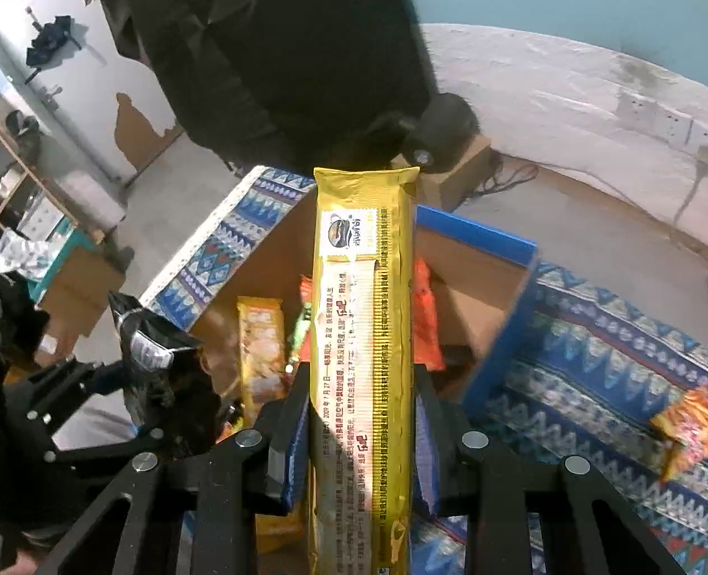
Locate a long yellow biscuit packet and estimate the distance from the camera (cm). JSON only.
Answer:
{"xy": [362, 374], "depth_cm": 9.7}

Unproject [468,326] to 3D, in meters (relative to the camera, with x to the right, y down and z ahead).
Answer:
(0.108, 0.037, 0.316)

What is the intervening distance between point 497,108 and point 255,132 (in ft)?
1.989

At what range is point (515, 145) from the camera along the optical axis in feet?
2.691

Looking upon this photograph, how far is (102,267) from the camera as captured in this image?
1233mm

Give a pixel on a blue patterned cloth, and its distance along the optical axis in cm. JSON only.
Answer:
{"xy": [602, 374], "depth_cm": 23.7}

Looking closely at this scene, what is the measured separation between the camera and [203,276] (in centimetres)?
50.9

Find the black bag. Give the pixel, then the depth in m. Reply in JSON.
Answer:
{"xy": [163, 368], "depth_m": 0.150}

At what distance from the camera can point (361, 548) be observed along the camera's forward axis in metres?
0.079

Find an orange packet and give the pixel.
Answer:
(694, 430)

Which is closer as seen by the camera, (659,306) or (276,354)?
(276,354)

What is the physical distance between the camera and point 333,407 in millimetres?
94

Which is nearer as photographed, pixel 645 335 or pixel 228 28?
pixel 645 335

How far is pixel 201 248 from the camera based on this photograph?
541mm

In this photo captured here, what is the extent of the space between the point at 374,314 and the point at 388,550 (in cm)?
7.2

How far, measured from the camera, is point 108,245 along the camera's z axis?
162.8 centimetres

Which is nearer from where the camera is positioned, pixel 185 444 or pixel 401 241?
pixel 401 241

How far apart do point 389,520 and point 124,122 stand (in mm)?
2653

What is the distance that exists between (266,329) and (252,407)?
2.98 inches

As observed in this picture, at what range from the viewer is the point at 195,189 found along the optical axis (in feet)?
5.058

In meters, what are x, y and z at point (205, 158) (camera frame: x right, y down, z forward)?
(-0.820, -0.710, 1.695)

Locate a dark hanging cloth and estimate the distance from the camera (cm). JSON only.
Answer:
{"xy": [276, 36], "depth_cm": 51.0}
